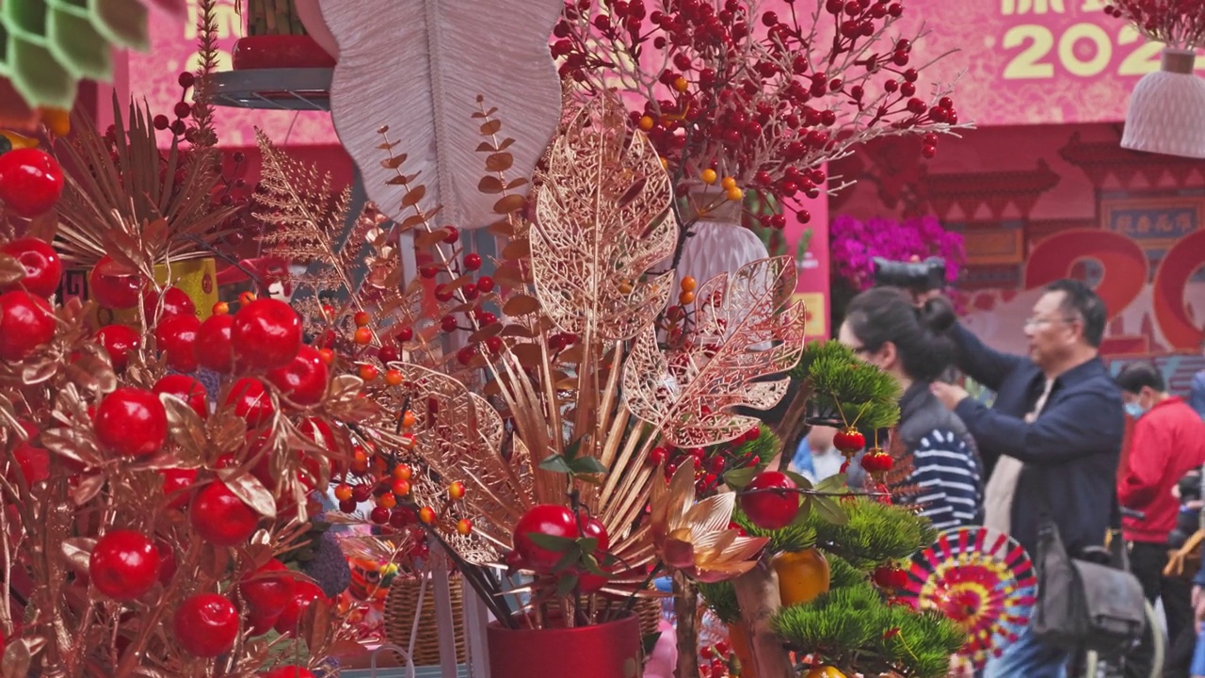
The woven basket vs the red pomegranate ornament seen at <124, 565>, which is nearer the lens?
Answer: The red pomegranate ornament.
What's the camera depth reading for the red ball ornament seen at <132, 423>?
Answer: 4.6 feet.
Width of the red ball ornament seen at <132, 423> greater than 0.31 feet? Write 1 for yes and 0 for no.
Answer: 0
